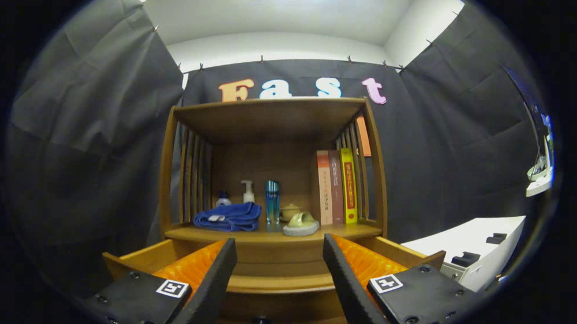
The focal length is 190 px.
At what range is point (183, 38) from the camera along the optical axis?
1.881 meters

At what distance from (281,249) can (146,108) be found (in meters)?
1.143

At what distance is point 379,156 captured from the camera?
1.477ft

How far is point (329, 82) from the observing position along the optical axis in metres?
1.362

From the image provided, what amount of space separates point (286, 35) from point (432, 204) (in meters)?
2.755

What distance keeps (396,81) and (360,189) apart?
154.9cm

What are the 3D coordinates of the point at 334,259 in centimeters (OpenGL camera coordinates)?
(3.2, -7.6, -10.9)

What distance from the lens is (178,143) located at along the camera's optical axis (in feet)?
3.194

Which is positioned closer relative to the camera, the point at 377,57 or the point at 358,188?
the point at 358,188

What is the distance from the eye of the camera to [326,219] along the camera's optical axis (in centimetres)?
59.0

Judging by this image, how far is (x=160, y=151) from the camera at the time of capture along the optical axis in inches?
40.33

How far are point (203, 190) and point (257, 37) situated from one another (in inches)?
95.61

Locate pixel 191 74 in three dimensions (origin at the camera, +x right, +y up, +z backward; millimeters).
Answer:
(-902, 964, -1427)

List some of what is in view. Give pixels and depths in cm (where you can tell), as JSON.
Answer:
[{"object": "teal cup", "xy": [272, 201], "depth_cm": 71.1}, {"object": "drawer", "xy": [279, 283]}, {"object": "white box", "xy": [475, 247]}, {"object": "small blue-capped bottle", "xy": [223, 199], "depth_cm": 72.5}, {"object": "pale green slipper", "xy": [300, 223], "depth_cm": 44.1}, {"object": "white pump bottle", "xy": [248, 190], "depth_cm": 74.6}]

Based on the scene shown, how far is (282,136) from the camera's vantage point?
2.495 ft

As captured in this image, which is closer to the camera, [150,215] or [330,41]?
[150,215]

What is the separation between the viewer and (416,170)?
118.6 centimetres

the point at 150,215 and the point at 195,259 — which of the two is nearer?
the point at 195,259
